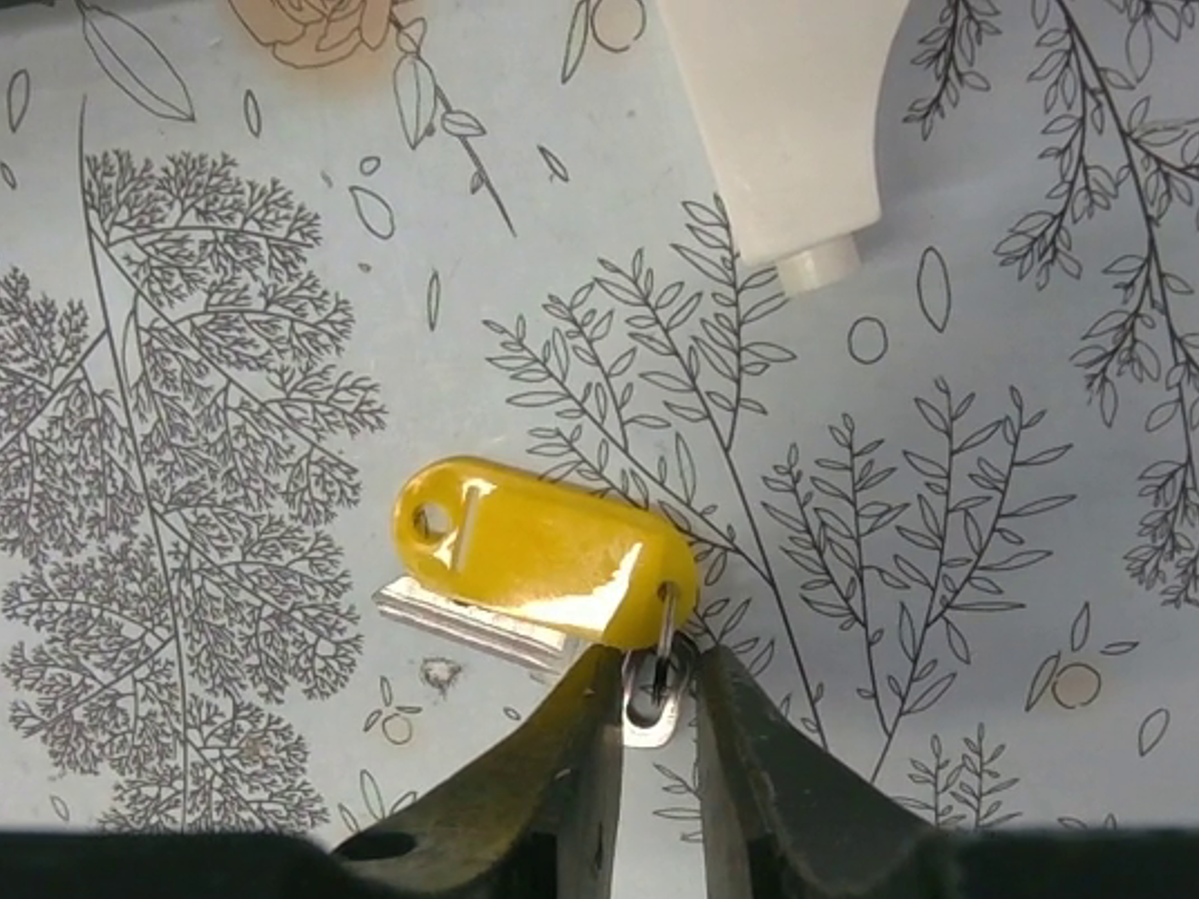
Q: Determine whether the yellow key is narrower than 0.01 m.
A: no
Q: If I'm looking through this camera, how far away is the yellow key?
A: The distance from the camera to the yellow key is 0.149 m.
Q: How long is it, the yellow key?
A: Measured end to end, the yellow key is approximately 0.049 m.
